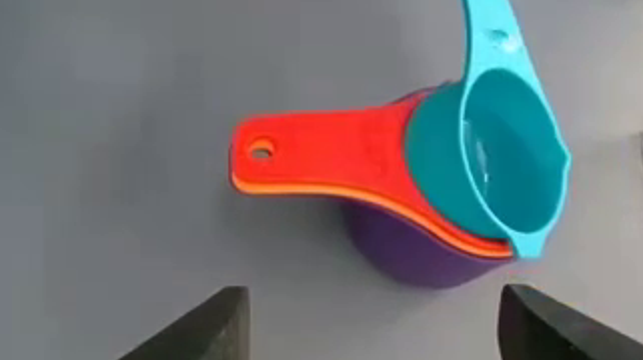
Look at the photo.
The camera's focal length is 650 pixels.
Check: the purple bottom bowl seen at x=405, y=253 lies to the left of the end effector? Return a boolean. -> False
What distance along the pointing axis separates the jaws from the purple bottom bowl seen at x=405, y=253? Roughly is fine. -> 7 inches
